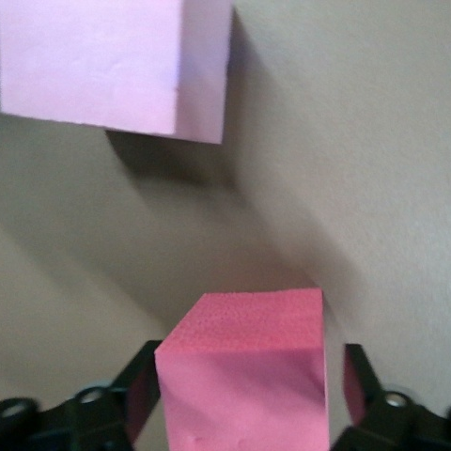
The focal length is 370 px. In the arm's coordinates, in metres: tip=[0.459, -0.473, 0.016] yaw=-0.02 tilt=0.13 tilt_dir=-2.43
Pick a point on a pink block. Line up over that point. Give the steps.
Pink block: at (240, 364)
Going straight down, the gripper lands at: (254, 367)
Gap right in the image ≈ 0.002 m
Gap up in the image ≈ 0.023 m
Image right, in the arm's axes = (cos(yaw), sin(yaw)) = (cos(-0.02), sin(-0.02)) = (1.000, -0.020)
Image up, in the arm's axes = (-sin(yaw), cos(yaw)) = (0.020, 1.000)
Move = gap right · image right + gap up · image up = 0.002 · (1.000, -0.020) + 0.023 · (0.020, 1.000) = (0.002, 0.023) m
Goal = tip + move = (0.459, -0.473) + (0.002, 0.023) = (0.461, -0.450) m
Length of the move = √(0.002² + 0.023²) = 0.023 m
Lined up before the move (within 0.02 m)? 0.023 ≥ 0.02, so no
